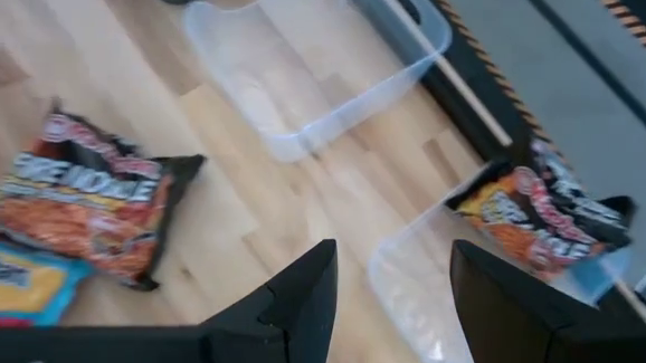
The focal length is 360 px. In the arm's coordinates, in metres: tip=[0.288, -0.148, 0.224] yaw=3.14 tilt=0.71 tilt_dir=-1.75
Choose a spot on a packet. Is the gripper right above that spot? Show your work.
Packet: at (91, 197)
Going straight down, the gripper lands at: (336, 296)
Error right in the picture ~ -0.195 m
Error up in the picture ~ 0.069 m
Picture right, in the arm's axes = (cos(yaw), sin(yaw)) = (cos(3.14), sin(3.14)) = (-1.000, 0.002)
Picture up, in the arm's axes = (-sin(yaw), cos(yaw)) = (-0.002, -1.000)
Move = error right * picture right + error up * picture up = -0.195 * (-1.000, 0.002) + 0.069 * (-0.002, -1.000) = (0.195, -0.069) m
Target = tip + move = (0.288, -0.148) + (0.195, -0.069) = (0.483, -0.217) m
Length of the move = sqrt(0.195**2 + (-0.069)**2) = 0.207 m
Lined up (within 0.02 m)? 0.207 >= 0.02, so no
